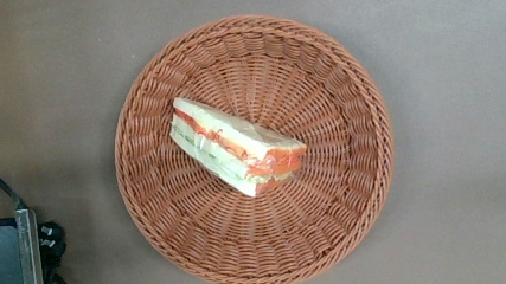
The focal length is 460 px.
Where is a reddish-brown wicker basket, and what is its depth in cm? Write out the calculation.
Position in the image: (332, 224)
Endpoints: (115, 152), (392, 152)
Apparent size = 392 - 115 = 277 px
Physical size ≈ 28.9 cm
Depth = focal length × physical size / apparent size = 460 × 28.9 / 277 = 48.0 cm
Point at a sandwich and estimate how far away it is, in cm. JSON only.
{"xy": [235, 144], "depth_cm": 42.4}
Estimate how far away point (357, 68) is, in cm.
45.3
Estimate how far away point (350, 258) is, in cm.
55.6
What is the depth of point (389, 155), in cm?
47.1
